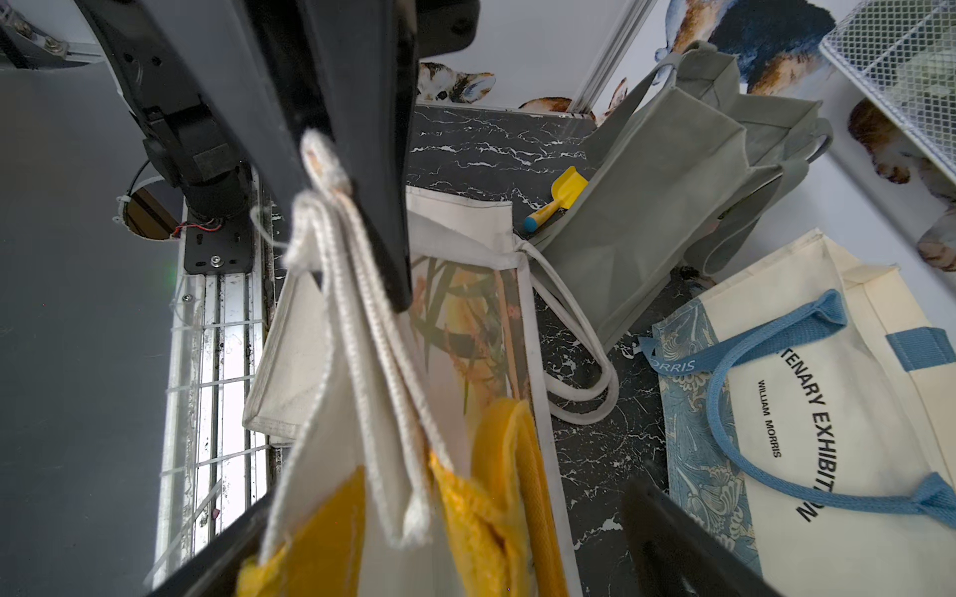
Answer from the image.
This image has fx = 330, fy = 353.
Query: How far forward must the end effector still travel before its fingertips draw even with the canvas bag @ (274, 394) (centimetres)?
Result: 21.2
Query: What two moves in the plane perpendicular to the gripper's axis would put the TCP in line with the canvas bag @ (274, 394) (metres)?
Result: 0.204 left / 0.152 down
